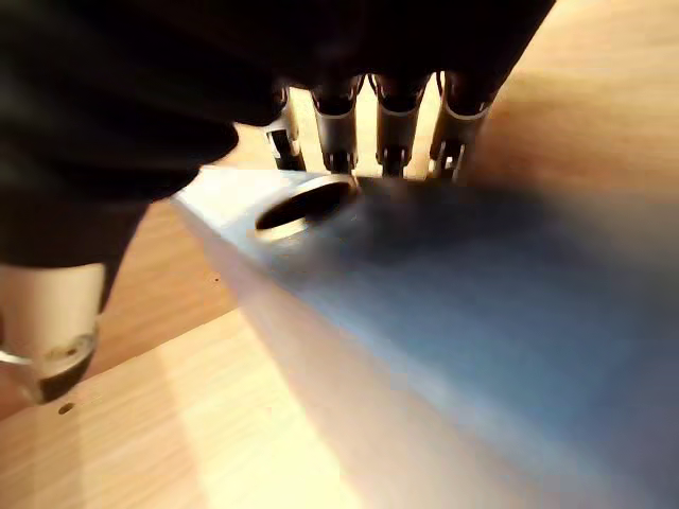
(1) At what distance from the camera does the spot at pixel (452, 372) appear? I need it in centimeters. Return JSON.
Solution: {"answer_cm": 5.0}
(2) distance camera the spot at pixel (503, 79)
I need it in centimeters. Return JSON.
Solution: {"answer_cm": 8.6}
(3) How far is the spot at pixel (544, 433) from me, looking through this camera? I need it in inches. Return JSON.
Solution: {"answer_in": 1.6}
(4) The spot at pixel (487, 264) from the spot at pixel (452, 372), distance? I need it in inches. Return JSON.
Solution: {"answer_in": 0.9}
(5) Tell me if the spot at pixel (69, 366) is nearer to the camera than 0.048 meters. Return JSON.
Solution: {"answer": false}
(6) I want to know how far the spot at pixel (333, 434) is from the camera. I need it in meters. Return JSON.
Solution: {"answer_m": 0.112}
